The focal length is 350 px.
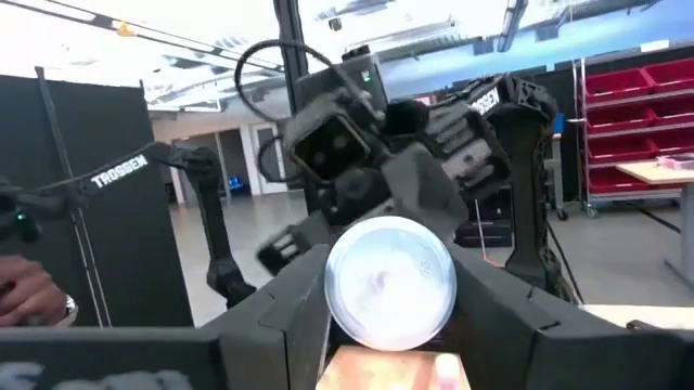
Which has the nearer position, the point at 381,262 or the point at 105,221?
the point at 381,262

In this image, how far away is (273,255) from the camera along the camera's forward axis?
25.8 cm

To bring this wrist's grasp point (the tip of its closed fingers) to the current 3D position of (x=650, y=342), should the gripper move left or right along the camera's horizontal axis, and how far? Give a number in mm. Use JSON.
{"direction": "right", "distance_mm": 23}

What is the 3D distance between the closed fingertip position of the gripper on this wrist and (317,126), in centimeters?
14.1

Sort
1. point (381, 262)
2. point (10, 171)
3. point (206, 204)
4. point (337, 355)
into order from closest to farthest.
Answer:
point (381, 262) < point (337, 355) < point (206, 204) < point (10, 171)

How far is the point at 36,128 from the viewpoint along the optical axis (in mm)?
1602

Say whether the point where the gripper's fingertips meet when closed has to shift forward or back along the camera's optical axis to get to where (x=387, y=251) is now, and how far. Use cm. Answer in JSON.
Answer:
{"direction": "back", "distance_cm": 2.0}

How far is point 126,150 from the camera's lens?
2000 millimetres

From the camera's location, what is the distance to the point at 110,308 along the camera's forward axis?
1870mm

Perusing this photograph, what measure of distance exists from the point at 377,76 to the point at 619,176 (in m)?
4.25

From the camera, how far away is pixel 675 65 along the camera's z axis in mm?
3366

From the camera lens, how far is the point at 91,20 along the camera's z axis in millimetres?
2716

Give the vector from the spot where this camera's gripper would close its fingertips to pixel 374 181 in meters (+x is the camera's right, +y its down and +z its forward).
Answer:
(0.007, -0.029, 0.129)

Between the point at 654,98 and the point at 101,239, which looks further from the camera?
the point at 654,98

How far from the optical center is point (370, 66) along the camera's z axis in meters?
0.29

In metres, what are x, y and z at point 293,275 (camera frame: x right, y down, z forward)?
(-0.013, 0.018, 0.080)

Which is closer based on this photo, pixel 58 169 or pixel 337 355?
pixel 337 355

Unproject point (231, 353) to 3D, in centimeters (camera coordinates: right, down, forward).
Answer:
(-1.3, 1.8, 3.9)

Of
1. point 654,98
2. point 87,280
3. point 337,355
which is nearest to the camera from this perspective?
point 337,355

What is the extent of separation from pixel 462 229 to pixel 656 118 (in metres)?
2.17

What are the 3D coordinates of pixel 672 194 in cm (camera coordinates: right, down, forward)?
(321.4, -2.3, 342.2)

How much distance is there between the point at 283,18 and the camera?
1.884 ft

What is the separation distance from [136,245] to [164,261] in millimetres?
218

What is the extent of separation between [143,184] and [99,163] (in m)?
0.27

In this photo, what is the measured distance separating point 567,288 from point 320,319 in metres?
0.59

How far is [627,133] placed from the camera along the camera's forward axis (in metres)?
3.45

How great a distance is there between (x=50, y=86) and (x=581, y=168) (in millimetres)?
4409
